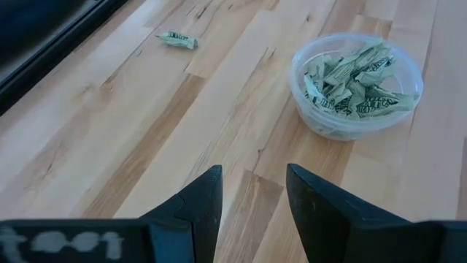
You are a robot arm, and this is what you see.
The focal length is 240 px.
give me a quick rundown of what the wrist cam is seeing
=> A wooden tabletop with a round translucent container at the upper right holding several crumpled pale green pieces with dark print. One similar piece lies by itself on the table at the upper left, near a black object in the corner. Two dark gripper fingers show at the bottom edge.
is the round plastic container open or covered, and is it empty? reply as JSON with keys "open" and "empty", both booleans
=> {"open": true, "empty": false}
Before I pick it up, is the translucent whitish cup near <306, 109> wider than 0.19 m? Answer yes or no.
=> no
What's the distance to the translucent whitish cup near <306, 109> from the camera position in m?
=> 0.195 m
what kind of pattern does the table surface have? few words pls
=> Wood planks in mixed light and darker brown tones
